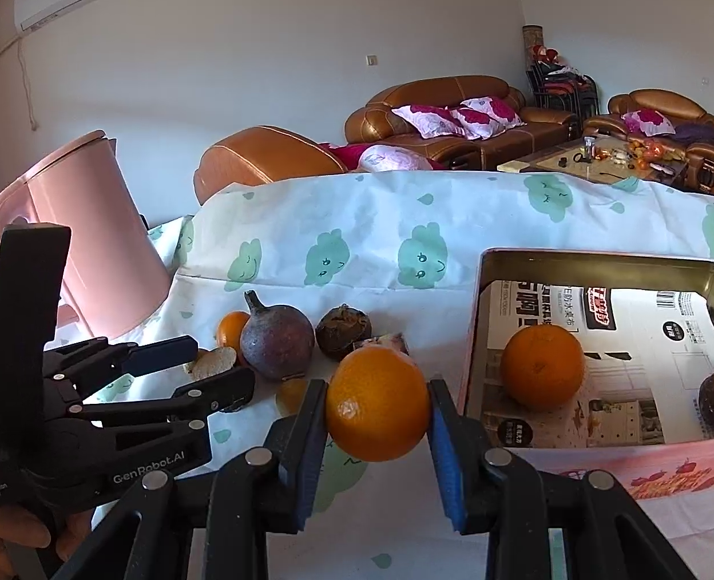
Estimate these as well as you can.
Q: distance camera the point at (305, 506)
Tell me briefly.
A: The point at (305, 506) has a depth from the camera of 0.073m.
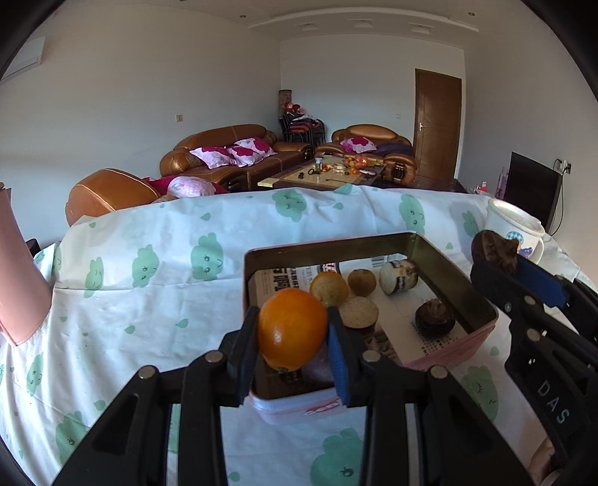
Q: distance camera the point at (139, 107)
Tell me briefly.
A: The point at (139, 107) has a depth from the camera of 1.660m.
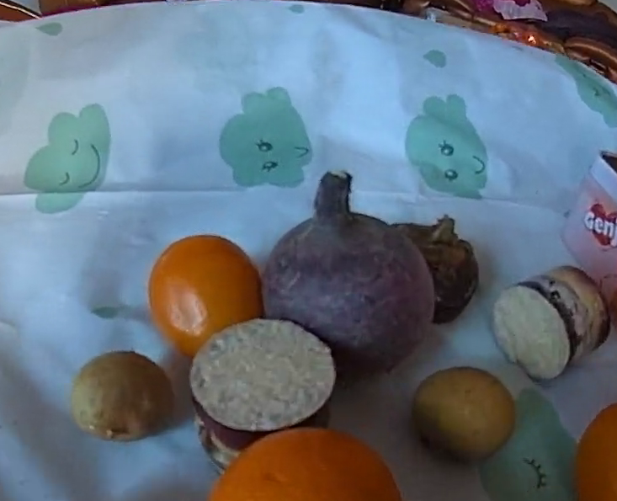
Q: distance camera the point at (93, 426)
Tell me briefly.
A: The point at (93, 426) has a depth from the camera of 0.117m.
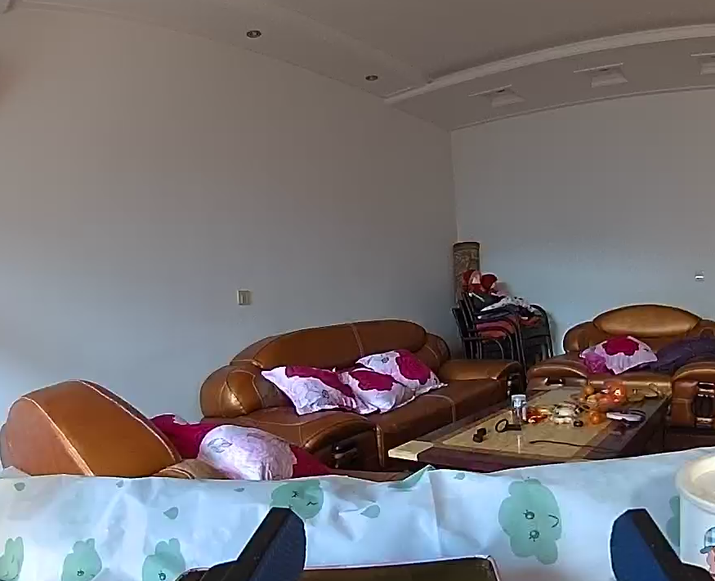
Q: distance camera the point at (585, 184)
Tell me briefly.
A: The point at (585, 184) has a depth from the camera of 4.180m.
